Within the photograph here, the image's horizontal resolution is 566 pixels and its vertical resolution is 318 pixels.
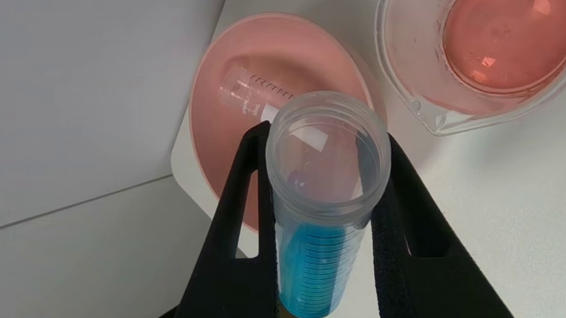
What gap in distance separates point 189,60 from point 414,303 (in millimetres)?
342

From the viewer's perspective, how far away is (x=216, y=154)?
12.28 inches

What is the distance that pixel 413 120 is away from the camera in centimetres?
28.1

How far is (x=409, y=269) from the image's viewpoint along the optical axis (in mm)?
75

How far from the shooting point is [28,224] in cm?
34.7

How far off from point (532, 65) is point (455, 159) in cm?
7.4

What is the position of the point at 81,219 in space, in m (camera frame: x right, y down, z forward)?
(-0.202, 0.060, 0.397)

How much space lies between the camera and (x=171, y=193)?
0.499 metres

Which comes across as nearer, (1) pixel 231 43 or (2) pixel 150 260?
(1) pixel 231 43

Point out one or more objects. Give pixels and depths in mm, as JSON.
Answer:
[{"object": "tube", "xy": [317, 251], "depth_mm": 114}]

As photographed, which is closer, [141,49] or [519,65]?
[519,65]

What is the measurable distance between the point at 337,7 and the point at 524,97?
0.141 m

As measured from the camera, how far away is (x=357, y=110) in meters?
0.111

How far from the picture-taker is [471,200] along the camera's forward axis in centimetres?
26.8

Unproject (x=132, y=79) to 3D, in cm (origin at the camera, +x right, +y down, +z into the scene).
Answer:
(-12.7, -6.7, 33.2)

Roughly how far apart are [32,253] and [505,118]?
1.328 ft

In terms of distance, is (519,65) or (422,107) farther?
(519,65)

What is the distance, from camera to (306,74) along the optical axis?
30.2cm
